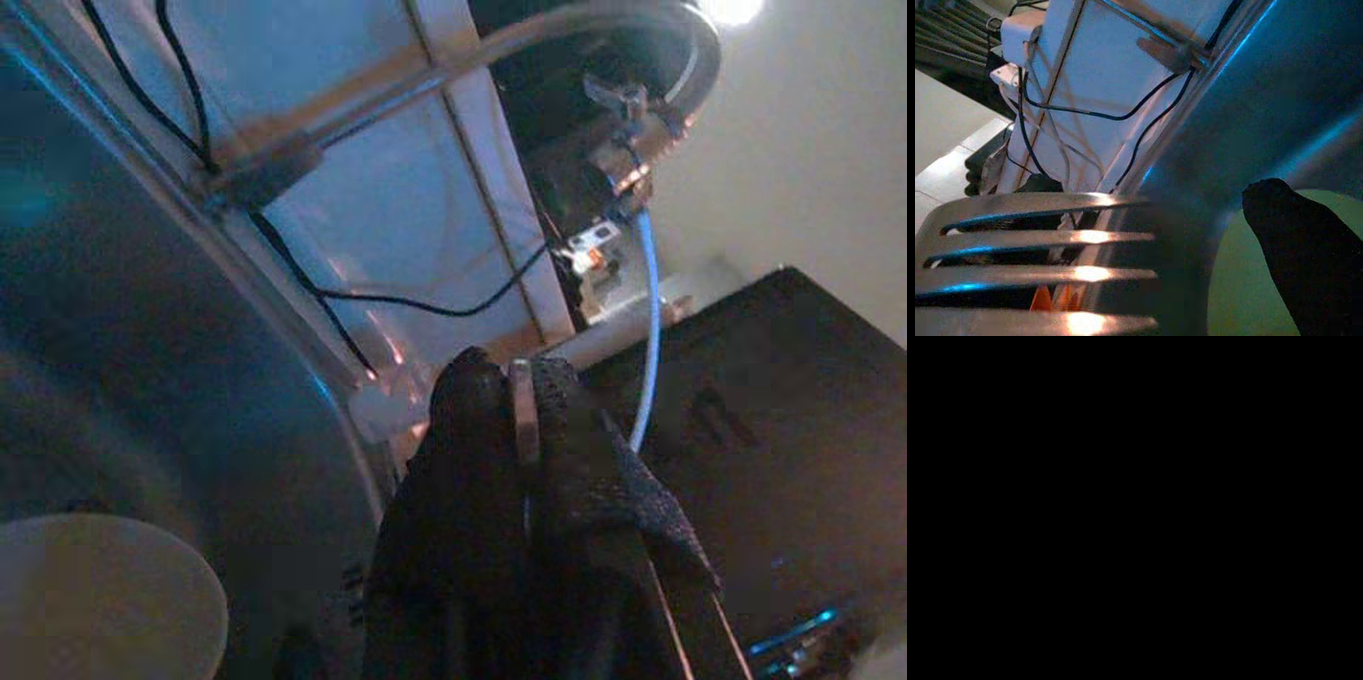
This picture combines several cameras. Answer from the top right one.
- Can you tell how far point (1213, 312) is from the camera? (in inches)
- about 13.3 in
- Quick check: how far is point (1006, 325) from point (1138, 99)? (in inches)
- about 15.9 in
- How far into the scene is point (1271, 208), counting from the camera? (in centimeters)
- about 8.7 cm
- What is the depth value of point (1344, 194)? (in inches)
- about 9.9 in
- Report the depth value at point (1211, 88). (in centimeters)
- about 32.8 cm
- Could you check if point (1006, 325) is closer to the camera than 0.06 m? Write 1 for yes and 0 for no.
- 0
